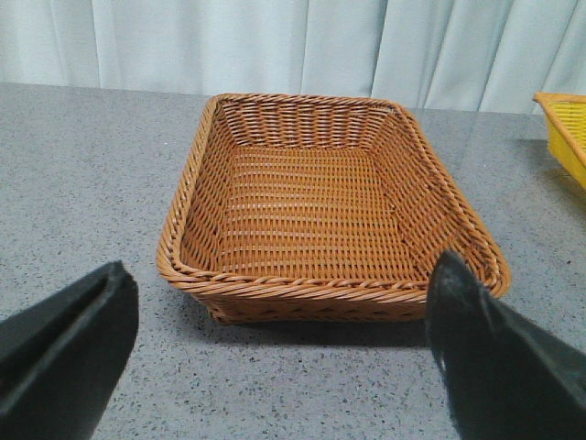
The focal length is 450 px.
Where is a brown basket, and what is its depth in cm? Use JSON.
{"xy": [318, 208], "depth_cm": 45.5}
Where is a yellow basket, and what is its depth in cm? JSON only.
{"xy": [564, 110], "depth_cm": 60.1}
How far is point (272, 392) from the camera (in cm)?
29.2
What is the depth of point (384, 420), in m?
0.282
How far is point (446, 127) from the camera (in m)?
0.690
